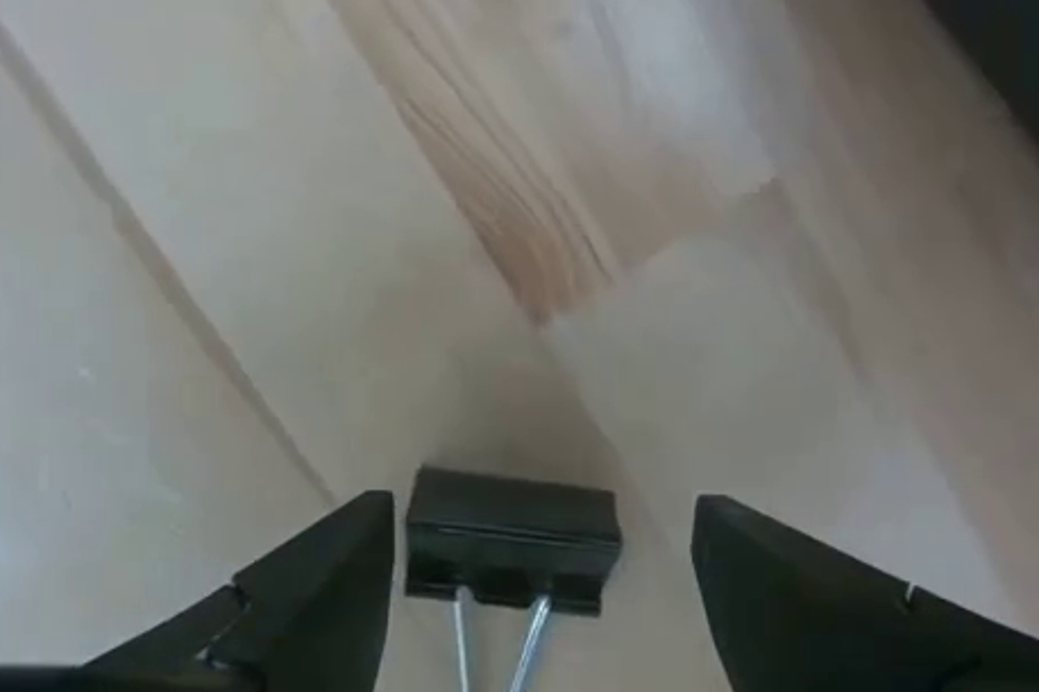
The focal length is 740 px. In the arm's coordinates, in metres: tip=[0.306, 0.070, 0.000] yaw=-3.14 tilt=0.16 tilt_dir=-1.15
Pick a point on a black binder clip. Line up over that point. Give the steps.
Black binder clip: pixel (511, 538)
Where the gripper would land: (546, 511)
Gap right in the picture ~ -0.006 m
Gap up in the picture ~ -0.003 m
Picture right, in the arm's axes = (cos(yaw), sin(yaw)) = (cos(-3.14), sin(-3.14)) = (-1.000, -0.002)
Picture up, in the arm's axes = (-sin(yaw), cos(yaw)) = (0.002, -1.000)
Move = gap right * picture right + gap up * picture up = -0.006 * (-1.000, -0.002) + (-0.003) * (0.002, -1.000) = (0.006, 0.003) m
Target = tip + move = (0.306, 0.070) + (0.006, 0.003) = (0.312, 0.073) m
Length of the move = sqrt(0.006**2 + 0.003**2) = 0.007 m
Already lined up (within 0.02 m)? 0.007 < 0.02, so yes
